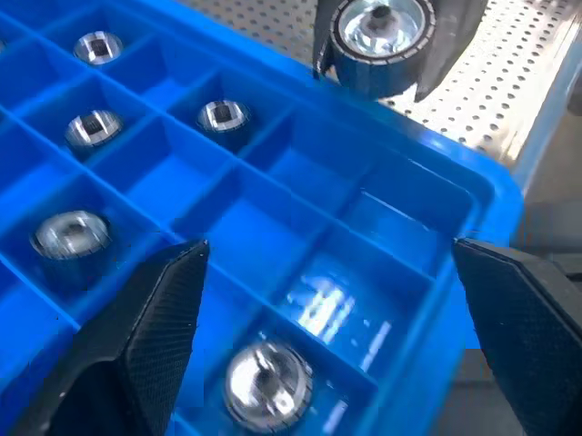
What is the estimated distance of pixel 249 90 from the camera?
21.3 cm

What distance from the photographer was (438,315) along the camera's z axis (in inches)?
5.08

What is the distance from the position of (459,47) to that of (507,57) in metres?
0.244

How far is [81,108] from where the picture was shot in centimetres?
21.4

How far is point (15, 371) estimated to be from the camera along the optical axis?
133 millimetres

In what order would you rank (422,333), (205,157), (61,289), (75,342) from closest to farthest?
(75,342), (422,333), (61,289), (205,157)

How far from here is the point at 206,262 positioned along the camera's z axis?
0.326 ft

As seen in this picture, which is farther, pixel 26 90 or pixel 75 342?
pixel 26 90

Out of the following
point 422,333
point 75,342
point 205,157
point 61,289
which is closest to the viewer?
point 75,342

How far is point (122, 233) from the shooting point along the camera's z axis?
186mm

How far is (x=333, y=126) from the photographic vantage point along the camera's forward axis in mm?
192

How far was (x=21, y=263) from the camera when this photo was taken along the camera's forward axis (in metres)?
0.168

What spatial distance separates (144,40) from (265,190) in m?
0.138

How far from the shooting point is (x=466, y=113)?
0.269 metres

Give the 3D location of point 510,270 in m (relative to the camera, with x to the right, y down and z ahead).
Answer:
(0.046, 0.010, 0.075)

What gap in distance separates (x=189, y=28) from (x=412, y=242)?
0.593 feet

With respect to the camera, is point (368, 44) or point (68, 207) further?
point (68, 207)

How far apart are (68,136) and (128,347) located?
0.596 feet

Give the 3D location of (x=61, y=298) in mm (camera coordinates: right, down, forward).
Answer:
(-109, 36, 168)

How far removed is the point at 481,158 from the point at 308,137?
9.1 cm

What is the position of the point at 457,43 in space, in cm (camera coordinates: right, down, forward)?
(5.9, -6.3, 12.4)

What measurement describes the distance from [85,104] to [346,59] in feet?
0.548

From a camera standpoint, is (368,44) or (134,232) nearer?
(368,44)
